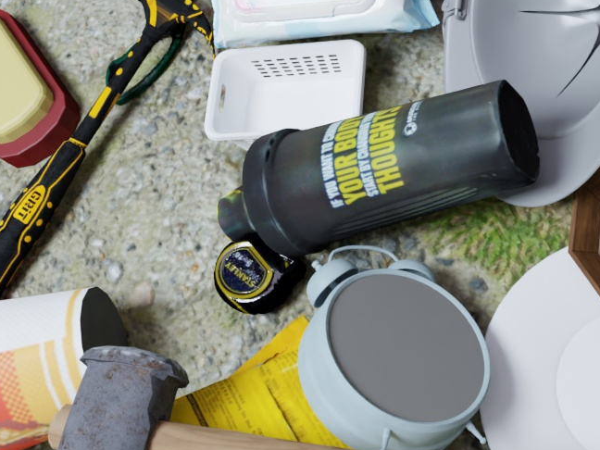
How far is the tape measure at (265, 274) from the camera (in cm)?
64.8
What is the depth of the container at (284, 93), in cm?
69.0
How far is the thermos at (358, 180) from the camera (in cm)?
59.8
